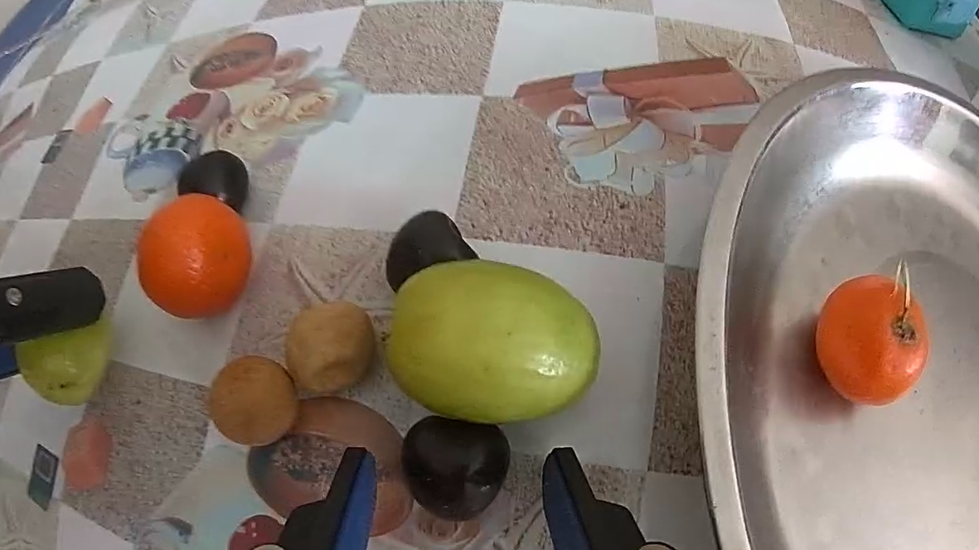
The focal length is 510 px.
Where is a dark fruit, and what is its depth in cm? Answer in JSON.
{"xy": [454, 463], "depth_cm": 11.8}
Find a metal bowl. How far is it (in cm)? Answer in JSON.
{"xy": [845, 197], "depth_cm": 13.6}
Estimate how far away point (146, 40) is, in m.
0.240
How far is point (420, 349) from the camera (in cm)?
11.2
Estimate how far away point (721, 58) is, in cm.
16.4
